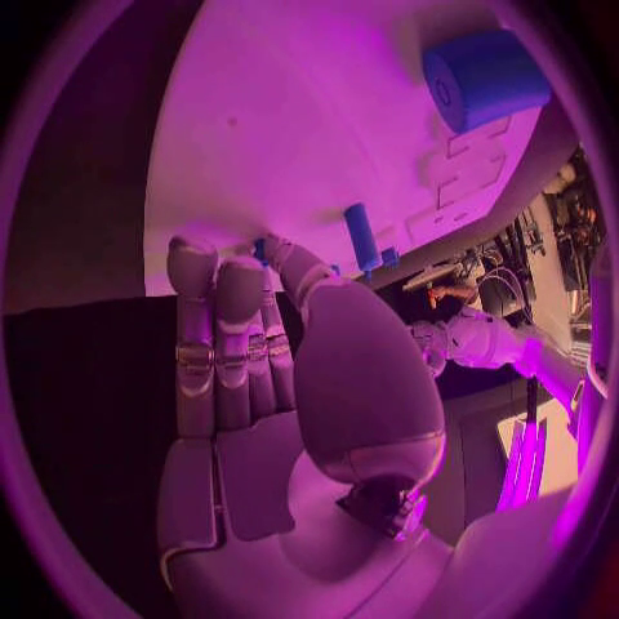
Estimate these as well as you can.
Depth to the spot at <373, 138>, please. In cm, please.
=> 7.2
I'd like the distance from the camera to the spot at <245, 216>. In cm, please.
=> 9.7
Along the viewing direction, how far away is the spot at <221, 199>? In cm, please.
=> 7.8
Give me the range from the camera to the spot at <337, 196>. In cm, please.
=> 10.9
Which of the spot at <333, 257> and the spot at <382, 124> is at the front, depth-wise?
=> spot at <382, 124>
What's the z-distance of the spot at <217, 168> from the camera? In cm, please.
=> 6.1
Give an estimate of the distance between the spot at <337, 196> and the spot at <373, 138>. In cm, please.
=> 4.1
